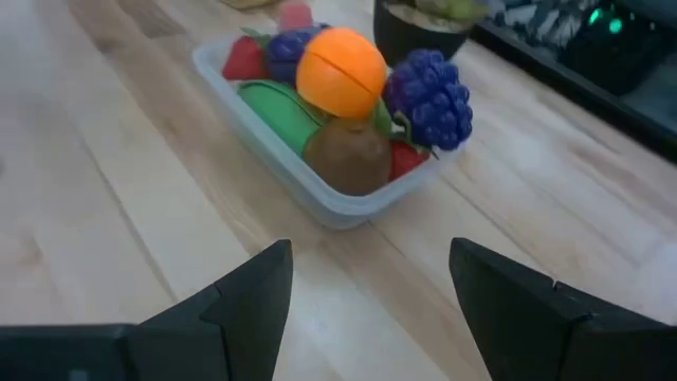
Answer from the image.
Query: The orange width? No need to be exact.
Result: 5cm
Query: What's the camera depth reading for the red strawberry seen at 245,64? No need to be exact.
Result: 24cm
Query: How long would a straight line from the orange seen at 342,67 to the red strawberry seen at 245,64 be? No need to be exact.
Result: 9cm
